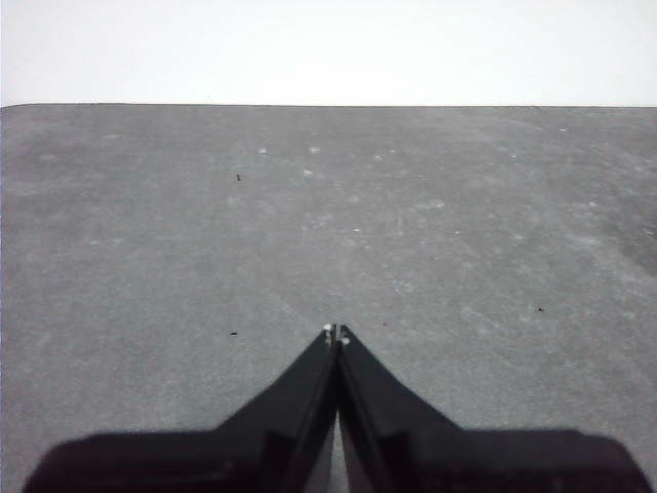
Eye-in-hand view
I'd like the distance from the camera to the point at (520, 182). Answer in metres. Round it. ~0.54m
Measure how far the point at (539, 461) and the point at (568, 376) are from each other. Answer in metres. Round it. ~0.27m
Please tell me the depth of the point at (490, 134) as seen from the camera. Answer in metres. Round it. ~0.68m
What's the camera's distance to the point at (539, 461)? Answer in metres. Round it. ~0.05m
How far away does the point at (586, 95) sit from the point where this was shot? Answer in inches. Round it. ~32in
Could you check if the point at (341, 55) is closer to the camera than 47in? Yes
